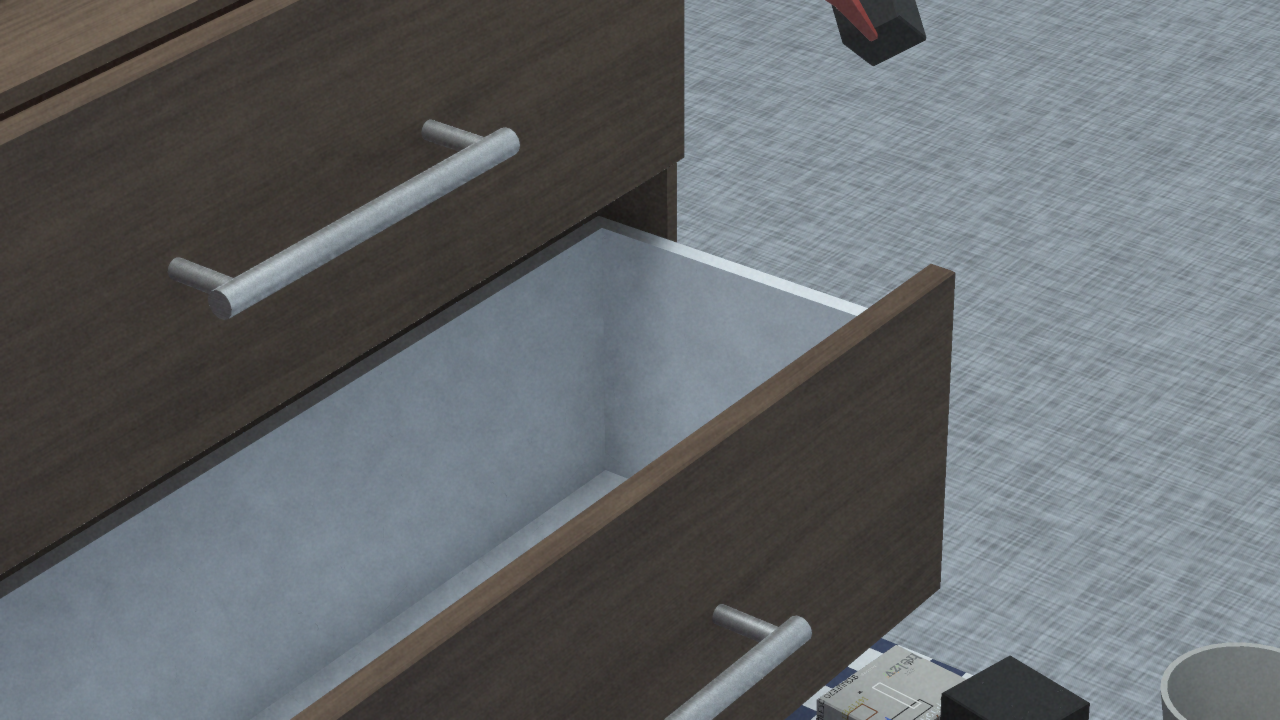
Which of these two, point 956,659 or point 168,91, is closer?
point 168,91

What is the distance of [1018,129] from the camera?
4059mm

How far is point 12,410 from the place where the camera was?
1.059 meters

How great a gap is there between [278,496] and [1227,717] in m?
0.488

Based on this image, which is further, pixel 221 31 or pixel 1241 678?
pixel 1241 678

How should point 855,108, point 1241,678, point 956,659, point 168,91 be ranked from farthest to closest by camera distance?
point 855,108
point 956,659
point 1241,678
point 168,91

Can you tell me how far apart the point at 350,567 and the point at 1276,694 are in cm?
45.0

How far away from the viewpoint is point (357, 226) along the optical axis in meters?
1.123

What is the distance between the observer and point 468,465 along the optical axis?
53.14 inches

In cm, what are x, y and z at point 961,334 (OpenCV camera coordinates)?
(35.9, -2.9, 360.8)

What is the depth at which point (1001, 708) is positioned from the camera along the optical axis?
1.455 meters

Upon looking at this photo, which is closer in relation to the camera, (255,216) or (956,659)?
(255,216)

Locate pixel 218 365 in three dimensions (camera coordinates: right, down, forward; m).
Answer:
(-0.149, 0.002, 1.139)

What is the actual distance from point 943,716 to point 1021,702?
0.037 m

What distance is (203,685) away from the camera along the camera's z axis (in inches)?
49.11

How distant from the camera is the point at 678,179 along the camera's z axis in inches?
155.30

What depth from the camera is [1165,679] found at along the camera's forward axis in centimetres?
145.4

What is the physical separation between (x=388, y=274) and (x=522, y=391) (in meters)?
0.174

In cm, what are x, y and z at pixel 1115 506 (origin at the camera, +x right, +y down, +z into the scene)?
(48.6, 15.0, 329.7)

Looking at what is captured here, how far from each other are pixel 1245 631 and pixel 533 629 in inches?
82.58

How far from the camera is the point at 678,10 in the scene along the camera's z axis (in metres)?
1.309

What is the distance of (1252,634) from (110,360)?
216.5cm

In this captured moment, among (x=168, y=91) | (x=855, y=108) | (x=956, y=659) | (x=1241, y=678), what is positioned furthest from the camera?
(x=855, y=108)
